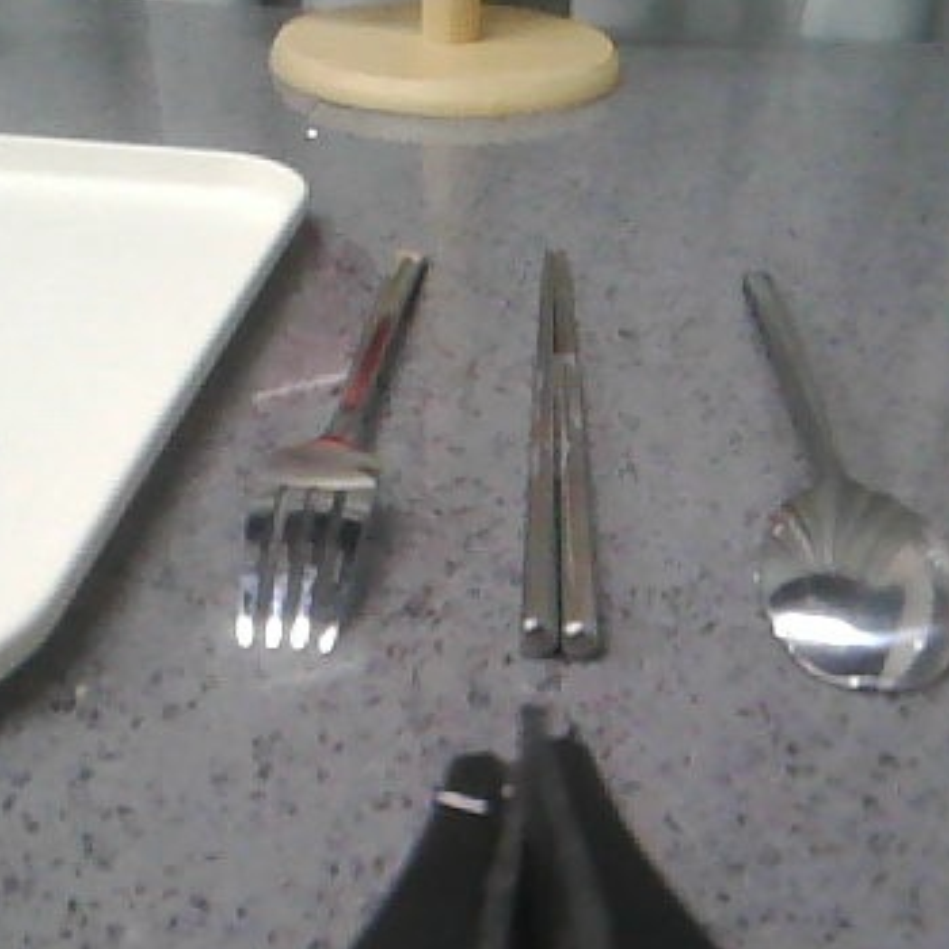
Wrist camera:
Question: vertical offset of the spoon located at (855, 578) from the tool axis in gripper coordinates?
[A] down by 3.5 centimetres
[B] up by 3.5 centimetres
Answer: A

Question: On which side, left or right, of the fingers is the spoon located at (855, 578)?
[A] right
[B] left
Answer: A

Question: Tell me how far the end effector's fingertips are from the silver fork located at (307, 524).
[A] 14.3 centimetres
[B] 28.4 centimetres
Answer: A

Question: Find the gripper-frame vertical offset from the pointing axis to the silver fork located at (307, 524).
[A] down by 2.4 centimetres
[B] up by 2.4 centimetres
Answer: A

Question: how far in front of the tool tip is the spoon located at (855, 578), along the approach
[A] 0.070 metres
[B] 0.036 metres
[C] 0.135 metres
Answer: C

